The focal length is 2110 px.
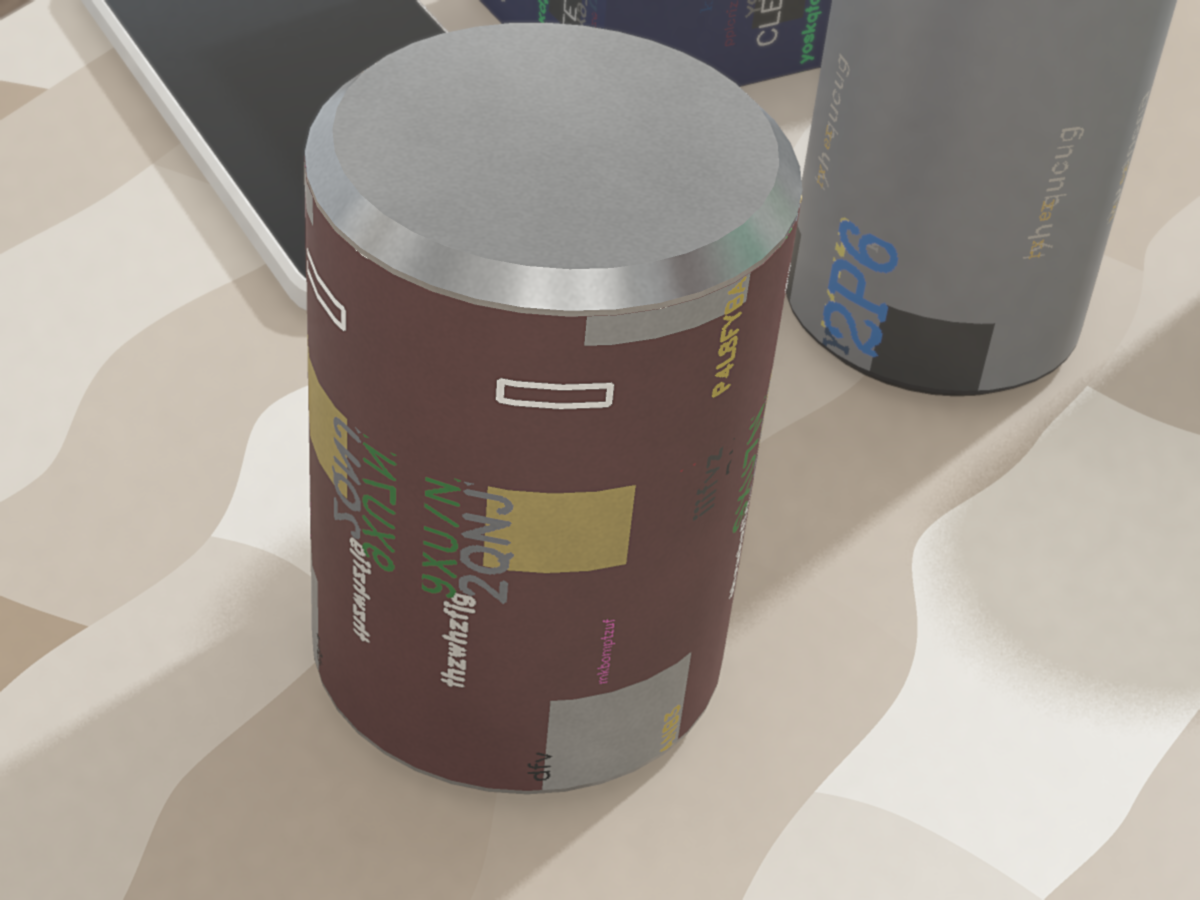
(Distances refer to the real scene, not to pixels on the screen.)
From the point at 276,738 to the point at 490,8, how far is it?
0.253 metres

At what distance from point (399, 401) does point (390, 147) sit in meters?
0.037

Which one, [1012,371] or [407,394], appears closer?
[407,394]

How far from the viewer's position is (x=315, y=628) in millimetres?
364

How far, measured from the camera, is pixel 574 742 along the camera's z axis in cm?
34.6

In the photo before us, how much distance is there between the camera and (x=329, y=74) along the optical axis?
0.511m

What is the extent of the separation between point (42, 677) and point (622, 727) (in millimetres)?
104

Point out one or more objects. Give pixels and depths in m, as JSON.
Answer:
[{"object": "can", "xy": [536, 394], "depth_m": 0.296}]

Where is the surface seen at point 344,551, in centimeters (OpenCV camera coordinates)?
(-4.1, 1.6, 33.6)

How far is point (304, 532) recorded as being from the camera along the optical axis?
1.319 feet

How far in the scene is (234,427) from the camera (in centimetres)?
42.3

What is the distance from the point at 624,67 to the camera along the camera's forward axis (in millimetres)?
327

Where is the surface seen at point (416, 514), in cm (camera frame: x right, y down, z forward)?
(-2.8, 1.0, 31.7)

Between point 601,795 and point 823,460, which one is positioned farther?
point 823,460

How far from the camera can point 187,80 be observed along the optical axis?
1.652 feet

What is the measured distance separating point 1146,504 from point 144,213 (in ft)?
0.749

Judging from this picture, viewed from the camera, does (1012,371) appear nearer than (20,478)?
No

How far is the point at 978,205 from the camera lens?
41.2 cm
